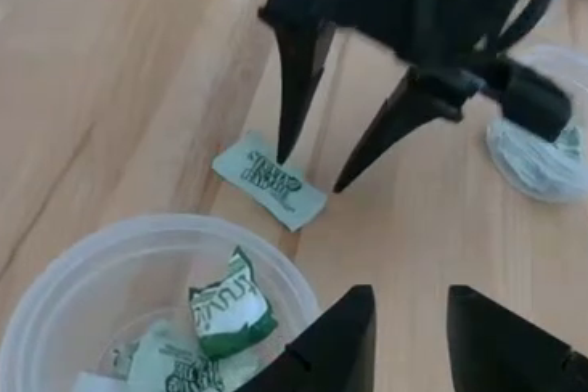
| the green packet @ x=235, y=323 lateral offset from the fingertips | left 6.0 cm |
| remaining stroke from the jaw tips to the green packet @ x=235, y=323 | 8.5 cm |
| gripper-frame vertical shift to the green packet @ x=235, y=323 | down 5.8 cm |
